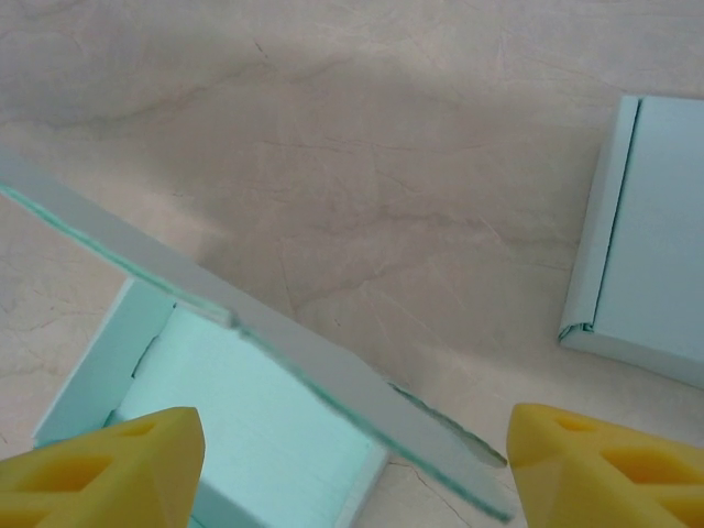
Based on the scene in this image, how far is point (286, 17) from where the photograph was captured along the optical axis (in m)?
0.294

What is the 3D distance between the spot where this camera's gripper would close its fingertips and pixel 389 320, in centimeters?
12.7

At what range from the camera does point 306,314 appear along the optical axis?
0.757 ft

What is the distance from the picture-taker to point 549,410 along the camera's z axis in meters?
0.085

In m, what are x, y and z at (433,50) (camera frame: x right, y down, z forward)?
(0.052, -0.128, 0.255)

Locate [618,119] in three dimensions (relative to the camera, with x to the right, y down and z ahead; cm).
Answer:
(11.1, -6.0, 17.5)

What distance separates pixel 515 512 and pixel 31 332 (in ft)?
0.976

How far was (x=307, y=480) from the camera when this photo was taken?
0.206 m

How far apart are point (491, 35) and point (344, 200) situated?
0.128m

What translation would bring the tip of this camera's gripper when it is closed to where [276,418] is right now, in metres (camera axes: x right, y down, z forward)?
(-0.037, 0.042, 0.125)

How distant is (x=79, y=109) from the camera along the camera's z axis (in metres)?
0.324

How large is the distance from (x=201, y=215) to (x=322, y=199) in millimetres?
79

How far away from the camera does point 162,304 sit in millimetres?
240

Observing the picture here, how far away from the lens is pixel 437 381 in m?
0.204

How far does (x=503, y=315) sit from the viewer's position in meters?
0.204

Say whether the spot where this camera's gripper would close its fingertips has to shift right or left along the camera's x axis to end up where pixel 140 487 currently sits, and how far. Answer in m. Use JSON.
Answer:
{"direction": "left", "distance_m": 0.035}

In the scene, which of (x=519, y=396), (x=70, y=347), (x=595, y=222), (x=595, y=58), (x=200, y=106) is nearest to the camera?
(x=595, y=222)

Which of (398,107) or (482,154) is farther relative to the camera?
(398,107)

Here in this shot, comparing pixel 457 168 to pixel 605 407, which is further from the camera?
pixel 457 168

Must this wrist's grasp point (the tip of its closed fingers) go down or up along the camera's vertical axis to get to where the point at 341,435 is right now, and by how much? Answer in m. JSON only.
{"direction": "down", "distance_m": 0.046}

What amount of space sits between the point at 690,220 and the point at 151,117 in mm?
313

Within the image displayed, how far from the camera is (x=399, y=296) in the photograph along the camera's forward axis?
8.66 inches

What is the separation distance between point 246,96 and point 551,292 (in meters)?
0.220

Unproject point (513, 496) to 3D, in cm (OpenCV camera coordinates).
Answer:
(7.1, 9.8, 18.3)

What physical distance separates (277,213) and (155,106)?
13.6cm

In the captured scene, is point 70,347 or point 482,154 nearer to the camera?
point 482,154

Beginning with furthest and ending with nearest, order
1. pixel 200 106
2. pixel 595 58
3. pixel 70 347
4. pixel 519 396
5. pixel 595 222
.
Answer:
1. pixel 200 106
2. pixel 70 347
3. pixel 595 58
4. pixel 519 396
5. pixel 595 222
